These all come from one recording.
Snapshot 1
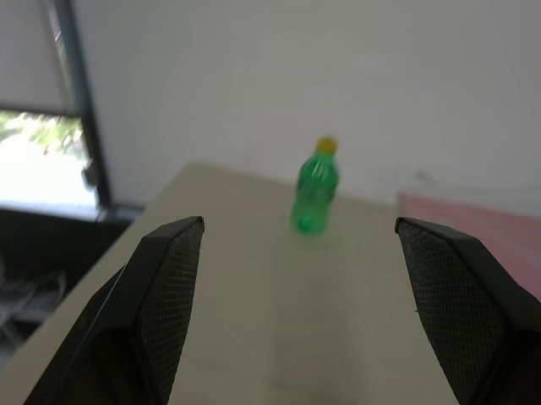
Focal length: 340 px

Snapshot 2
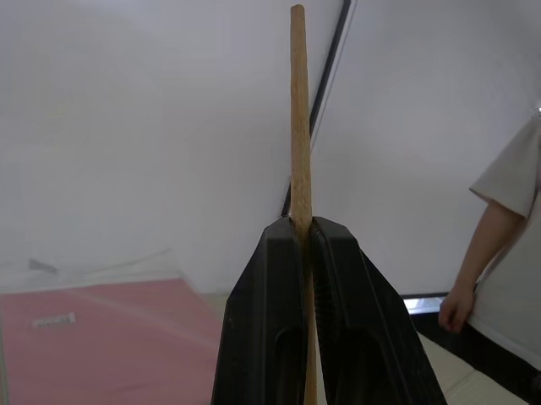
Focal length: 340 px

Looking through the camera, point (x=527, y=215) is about 30.2 inches away.
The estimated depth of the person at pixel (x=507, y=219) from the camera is 30.9 inches.
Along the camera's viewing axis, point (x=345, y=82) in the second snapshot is 29.9 inches out.
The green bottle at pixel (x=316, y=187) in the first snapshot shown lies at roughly 20.3 inches from the camera.
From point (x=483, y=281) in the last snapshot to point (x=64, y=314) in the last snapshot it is 34.3 inches.
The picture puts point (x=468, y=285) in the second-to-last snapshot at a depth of 2.7 inches.
